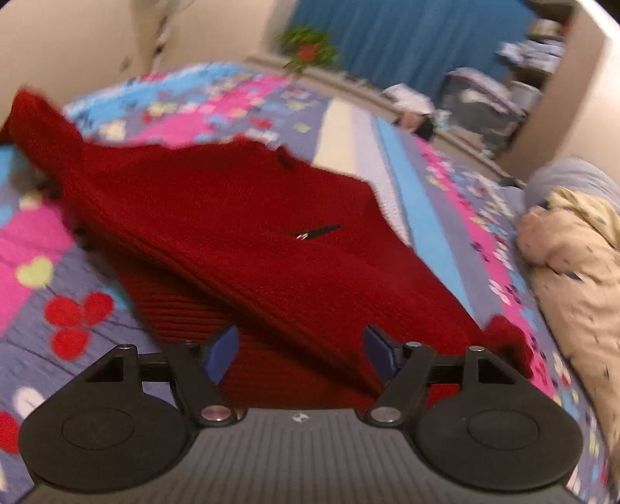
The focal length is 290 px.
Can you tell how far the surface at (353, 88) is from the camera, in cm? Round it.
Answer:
157
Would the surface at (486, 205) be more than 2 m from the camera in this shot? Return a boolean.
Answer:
false
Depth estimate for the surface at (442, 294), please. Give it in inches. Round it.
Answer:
14
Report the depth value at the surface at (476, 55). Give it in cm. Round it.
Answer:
166
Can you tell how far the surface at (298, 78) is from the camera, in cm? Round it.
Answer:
155
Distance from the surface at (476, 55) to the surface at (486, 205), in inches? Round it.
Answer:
74
